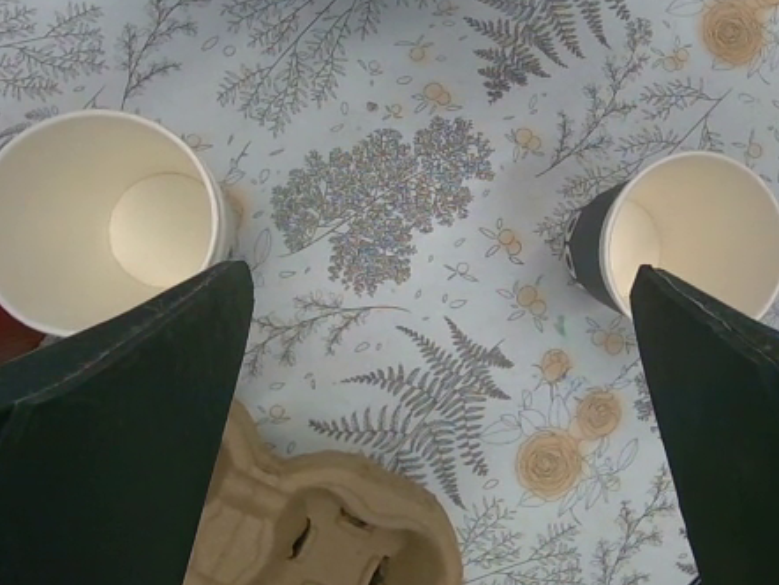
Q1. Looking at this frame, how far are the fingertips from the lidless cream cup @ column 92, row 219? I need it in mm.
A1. 255

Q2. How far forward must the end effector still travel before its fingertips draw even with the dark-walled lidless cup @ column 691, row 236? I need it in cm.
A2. 14.6

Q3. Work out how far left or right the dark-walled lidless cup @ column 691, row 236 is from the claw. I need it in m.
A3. right: 0.135

